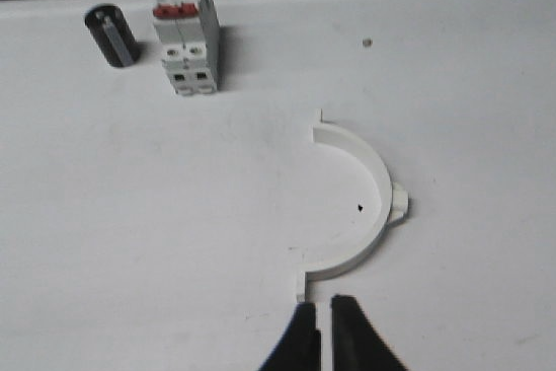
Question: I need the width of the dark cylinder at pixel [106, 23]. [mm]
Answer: Close to 27 mm.

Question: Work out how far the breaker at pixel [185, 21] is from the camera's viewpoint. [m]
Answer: It's 0.365 m away.

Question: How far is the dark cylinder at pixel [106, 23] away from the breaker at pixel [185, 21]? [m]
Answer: roughly 0.071 m

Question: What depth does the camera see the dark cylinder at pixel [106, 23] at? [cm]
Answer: Depth: 38.8 cm.

